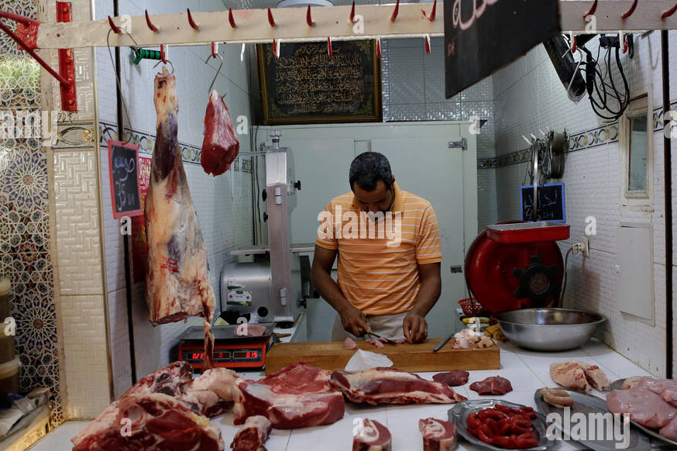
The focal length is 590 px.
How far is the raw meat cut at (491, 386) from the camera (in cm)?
300.0
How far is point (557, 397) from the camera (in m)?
2.744
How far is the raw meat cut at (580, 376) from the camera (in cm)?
305.5
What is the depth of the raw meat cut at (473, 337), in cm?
344.7
